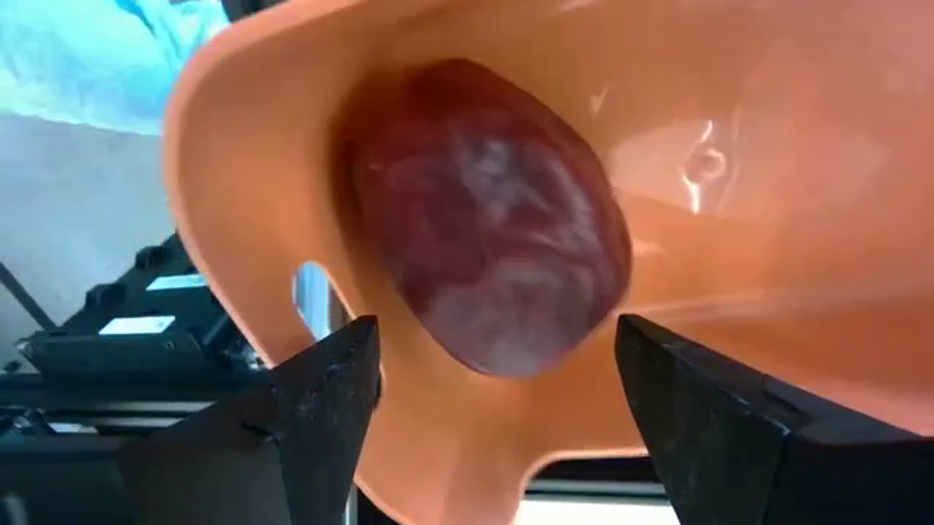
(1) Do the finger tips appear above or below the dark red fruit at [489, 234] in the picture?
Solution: below
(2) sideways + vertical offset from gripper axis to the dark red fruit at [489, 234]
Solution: left by 0.002 m and up by 0.020 m
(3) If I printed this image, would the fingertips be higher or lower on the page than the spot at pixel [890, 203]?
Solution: lower
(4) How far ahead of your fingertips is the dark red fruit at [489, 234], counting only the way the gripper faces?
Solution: 0.019 m
